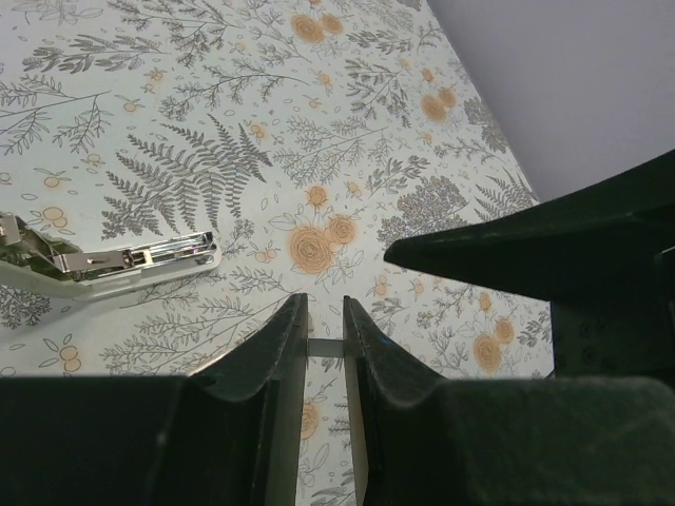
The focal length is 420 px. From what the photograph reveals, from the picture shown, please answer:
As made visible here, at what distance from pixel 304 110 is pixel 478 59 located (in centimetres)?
35.0

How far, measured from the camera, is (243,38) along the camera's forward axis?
410mm

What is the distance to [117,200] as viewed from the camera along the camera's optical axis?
302mm

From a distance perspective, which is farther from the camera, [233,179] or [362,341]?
[233,179]

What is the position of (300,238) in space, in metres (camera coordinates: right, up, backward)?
(-0.026, 0.016, -0.366)

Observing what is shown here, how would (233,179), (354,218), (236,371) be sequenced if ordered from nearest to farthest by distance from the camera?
(236,371) < (233,179) < (354,218)

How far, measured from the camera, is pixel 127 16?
35.5 cm

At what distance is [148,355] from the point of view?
279mm

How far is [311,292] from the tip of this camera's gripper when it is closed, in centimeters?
20.6

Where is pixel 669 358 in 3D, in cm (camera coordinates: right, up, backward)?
(10.4, -3.1, -12.5)

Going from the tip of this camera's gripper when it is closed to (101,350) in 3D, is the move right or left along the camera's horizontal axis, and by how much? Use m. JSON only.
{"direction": "left", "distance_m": 0.147}

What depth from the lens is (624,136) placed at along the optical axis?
512mm

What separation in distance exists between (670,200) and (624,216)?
0.44 inches

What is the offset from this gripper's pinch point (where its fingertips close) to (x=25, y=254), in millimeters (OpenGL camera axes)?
(-139, 19, -40)

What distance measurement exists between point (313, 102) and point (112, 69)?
0.19 meters

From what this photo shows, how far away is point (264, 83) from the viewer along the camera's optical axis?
0.40 m

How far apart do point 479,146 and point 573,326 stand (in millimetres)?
429

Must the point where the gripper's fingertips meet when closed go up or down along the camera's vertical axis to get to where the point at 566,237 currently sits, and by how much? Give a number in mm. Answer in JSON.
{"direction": "up", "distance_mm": 24}

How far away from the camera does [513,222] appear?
0.469 feet

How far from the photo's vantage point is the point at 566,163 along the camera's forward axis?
1.875 feet

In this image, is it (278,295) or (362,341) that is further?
(278,295)

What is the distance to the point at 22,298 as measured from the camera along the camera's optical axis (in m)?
0.26

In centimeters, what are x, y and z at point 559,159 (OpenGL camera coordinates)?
(32.5, 13.7, -57.8)

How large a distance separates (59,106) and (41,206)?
8.1 cm

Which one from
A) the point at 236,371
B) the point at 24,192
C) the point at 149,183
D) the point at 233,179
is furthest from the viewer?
the point at 233,179

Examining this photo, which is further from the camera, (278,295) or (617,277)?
(278,295)

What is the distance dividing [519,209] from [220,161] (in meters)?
0.39
